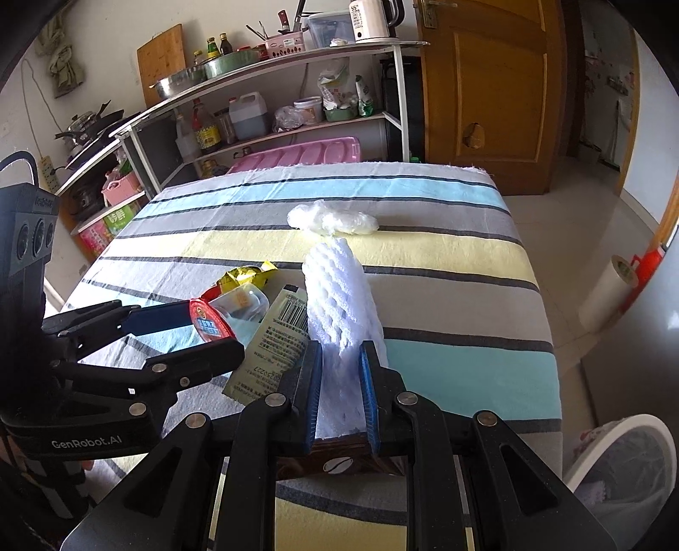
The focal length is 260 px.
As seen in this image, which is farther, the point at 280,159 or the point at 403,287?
the point at 280,159

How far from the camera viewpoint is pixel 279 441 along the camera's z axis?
6.2cm

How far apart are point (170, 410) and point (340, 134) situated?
1.222 meters

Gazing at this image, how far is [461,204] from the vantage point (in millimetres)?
231

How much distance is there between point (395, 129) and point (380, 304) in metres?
1.108

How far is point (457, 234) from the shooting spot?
0.664 ft

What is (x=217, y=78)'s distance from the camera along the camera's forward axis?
56.6 centimetres

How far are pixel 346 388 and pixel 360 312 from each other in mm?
37

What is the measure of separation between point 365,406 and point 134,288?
280 mm

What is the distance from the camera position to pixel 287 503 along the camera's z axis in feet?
0.308

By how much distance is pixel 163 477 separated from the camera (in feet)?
0.141

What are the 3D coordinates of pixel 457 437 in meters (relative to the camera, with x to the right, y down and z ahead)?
(0.036, 0.046, 0.063)

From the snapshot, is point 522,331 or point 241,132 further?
point 241,132

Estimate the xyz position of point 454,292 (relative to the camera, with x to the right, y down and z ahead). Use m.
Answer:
(0.079, 0.005, 0.164)

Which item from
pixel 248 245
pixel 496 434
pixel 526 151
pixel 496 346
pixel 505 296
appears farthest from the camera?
pixel 526 151

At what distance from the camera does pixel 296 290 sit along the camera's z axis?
0.541 feet

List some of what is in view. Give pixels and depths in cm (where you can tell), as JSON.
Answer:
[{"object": "striped worktop", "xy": [446, 254], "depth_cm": 18.9}, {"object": "pale sachet", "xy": [272, 348], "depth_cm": 14.2}, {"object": "white foam net sleeve", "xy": [340, 293]}]

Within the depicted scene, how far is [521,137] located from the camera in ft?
2.796
